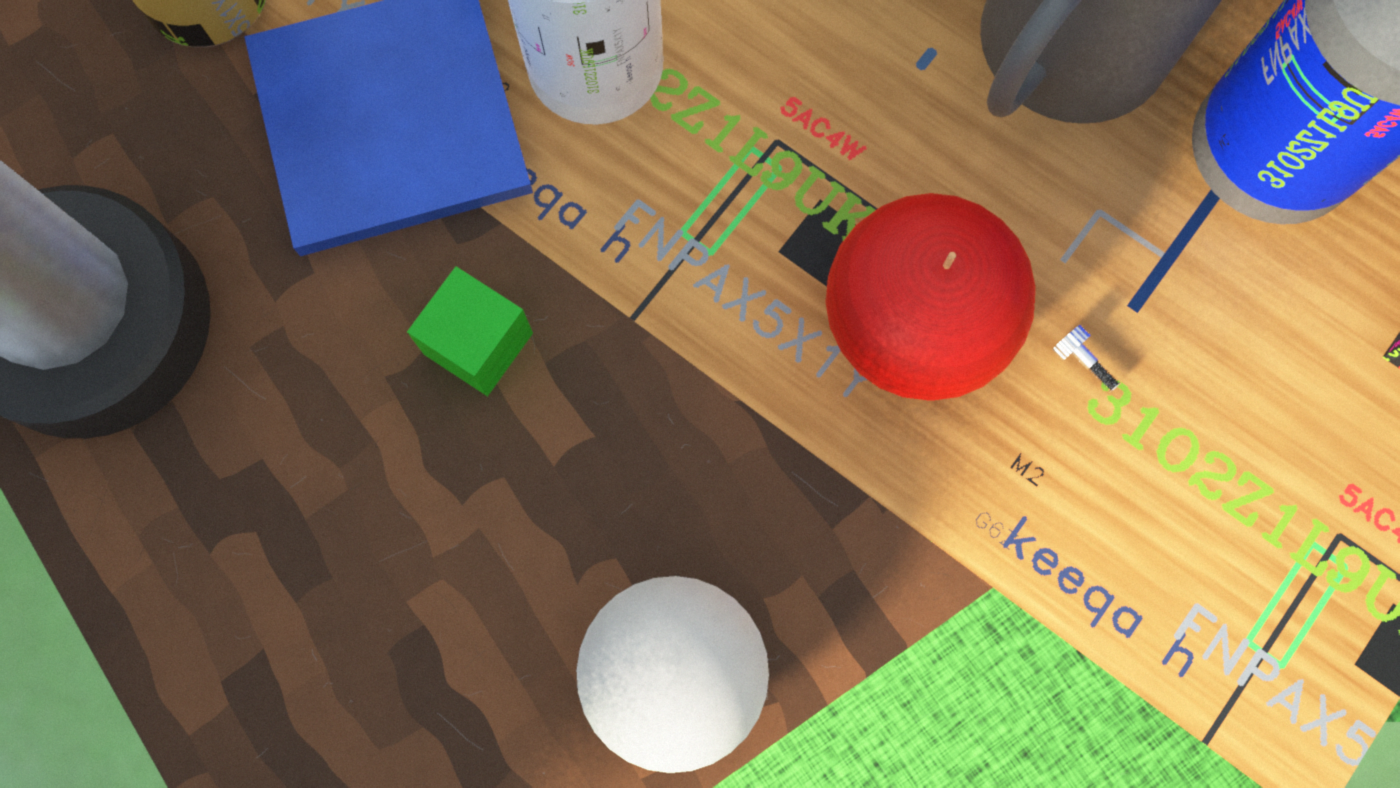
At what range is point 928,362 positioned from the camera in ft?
1.503

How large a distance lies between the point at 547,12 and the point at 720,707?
0.247 m

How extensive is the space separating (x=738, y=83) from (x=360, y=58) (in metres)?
0.157

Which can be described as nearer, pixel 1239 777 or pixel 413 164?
pixel 413 164

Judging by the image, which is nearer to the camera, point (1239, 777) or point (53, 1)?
point (53, 1)

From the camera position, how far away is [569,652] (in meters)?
0.490

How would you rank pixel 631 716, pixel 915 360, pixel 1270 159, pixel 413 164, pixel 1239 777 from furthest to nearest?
pixel 1239 777, pixel 413 164, pixel 1270 159, pixel 915 360, pixel 631 716

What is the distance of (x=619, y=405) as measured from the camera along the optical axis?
0.513m

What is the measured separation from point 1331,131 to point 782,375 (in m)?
0.215

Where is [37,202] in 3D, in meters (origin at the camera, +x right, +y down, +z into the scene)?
(-0.217, -0.063, 0.427)

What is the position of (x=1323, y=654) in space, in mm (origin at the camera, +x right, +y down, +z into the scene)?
(234, 98, 490)

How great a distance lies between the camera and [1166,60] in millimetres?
501

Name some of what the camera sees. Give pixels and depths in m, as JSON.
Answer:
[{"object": "tile", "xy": [385, 119], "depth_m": 0.533}, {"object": "ball", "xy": [672, 674], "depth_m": 0.422}]

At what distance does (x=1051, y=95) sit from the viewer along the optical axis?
52.7 centimetres

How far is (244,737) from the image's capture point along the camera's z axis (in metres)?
0.482

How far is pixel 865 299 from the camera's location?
460 mm

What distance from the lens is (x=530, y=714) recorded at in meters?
0.484

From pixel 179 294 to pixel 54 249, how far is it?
6.1 cm
